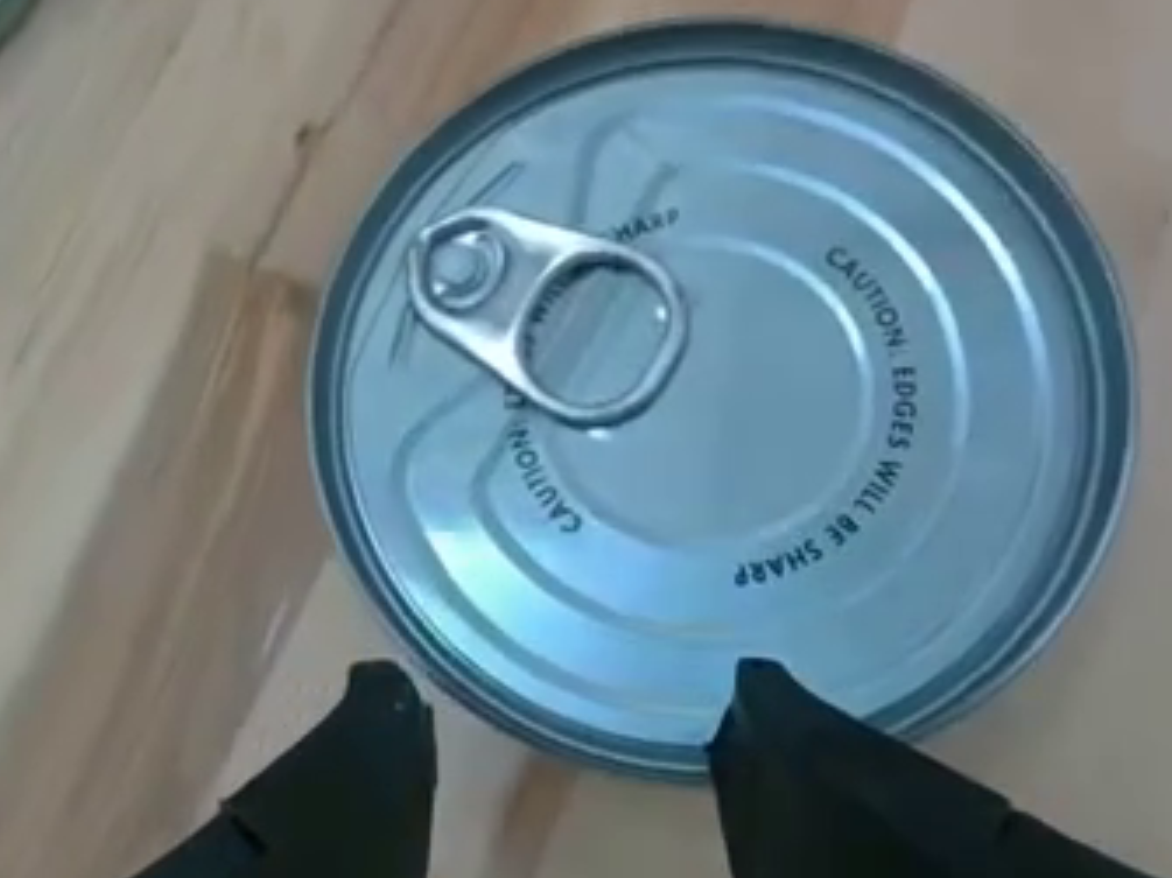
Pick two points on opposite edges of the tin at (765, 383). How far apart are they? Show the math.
True span ~ 8.9 cm
Edges: (314, 464), (1124, 320)
Apparent span = sqrt((1124 - 314)**2 + (464 - 320)**2) = 823 px
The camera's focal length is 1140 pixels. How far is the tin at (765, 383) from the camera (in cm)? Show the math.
Distance from the camera = focal length * true span / apparent span = 1140 * 8.9 / 823 = 12.3 cm
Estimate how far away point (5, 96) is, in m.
0.178
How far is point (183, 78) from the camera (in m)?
0.173
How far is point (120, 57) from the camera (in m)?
0.176
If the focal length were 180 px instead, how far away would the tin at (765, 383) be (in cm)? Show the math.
Distance from the camera = focal length * true span / apparent span = 180 * 8.9 / 823 = 1.9 cm
